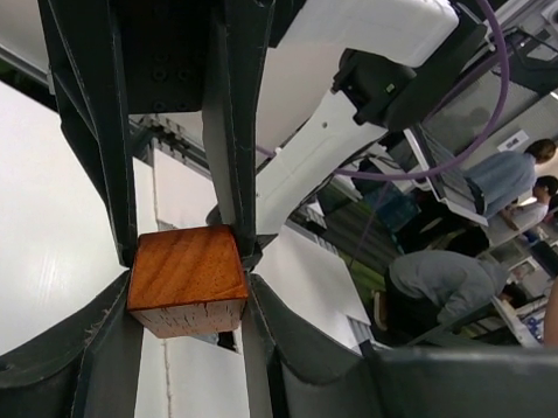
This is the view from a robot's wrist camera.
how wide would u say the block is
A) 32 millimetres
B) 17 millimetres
A
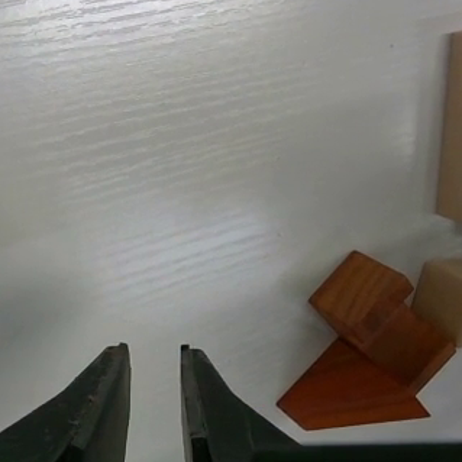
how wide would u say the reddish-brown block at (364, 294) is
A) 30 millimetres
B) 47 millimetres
A
